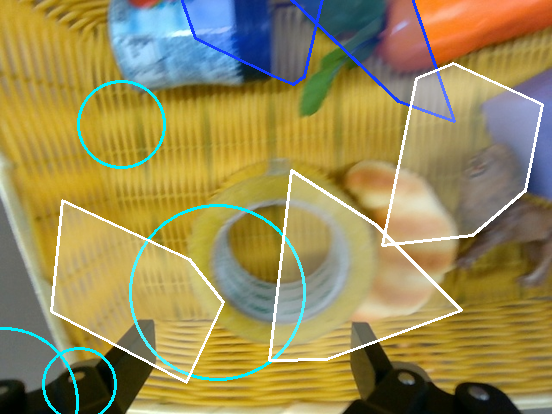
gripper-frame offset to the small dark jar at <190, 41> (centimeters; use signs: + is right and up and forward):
(-3.3, 14.2, 2.0)
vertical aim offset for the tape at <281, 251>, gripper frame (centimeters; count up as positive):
1.8
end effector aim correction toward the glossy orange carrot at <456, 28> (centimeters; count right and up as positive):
(10.2, 15.0)
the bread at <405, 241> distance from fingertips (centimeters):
10.6
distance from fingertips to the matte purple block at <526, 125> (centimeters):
18.1
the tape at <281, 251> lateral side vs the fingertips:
right
